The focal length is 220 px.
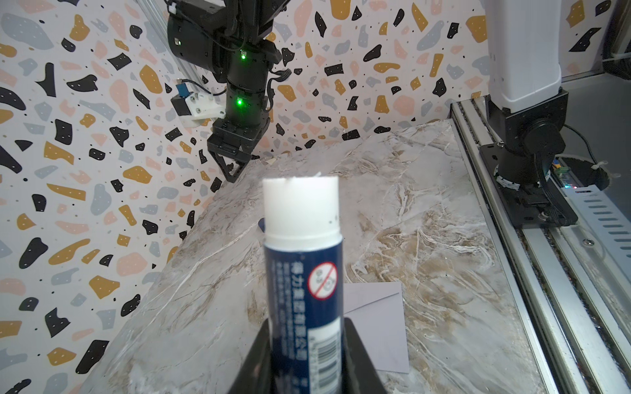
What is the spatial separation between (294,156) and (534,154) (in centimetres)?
56.5

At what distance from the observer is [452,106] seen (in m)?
0.605

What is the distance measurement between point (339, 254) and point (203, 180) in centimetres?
77.2

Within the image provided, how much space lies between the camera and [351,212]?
47.1 centimetres

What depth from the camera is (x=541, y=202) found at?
33.3 cm

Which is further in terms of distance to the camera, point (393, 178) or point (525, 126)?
point (393, 178)

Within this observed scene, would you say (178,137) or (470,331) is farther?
(178,137)

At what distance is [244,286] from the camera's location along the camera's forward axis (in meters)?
0.441

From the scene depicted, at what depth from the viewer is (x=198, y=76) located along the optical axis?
71.1 cm

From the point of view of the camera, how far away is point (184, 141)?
67.9 centimetres

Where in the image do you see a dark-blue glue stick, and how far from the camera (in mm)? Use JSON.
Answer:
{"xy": [303, 272], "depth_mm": 60}

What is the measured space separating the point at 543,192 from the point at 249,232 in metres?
0.554

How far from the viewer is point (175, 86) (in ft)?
2.167

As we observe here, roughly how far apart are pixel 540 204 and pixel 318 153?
0.500m

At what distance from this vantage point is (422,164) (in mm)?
494

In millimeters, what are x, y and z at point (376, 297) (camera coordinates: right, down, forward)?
(99, 128, 337)

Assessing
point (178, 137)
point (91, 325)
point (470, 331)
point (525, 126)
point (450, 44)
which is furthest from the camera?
point (178, 137)

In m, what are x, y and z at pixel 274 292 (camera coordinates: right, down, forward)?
(-0.011, 0.022, 0.063)
